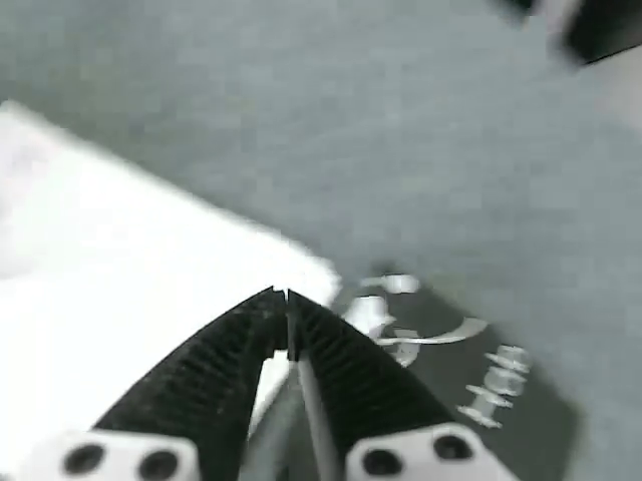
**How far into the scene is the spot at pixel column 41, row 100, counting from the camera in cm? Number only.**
21.4

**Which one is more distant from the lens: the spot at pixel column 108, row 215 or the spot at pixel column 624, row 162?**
spot at pixel column 624, row 162

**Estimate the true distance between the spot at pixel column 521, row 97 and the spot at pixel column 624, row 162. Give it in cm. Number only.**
8.9

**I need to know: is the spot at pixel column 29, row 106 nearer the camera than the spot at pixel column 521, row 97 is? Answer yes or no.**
Yes

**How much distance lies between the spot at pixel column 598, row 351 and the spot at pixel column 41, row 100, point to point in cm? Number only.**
35.3

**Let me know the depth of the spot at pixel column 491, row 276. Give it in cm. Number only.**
27.8

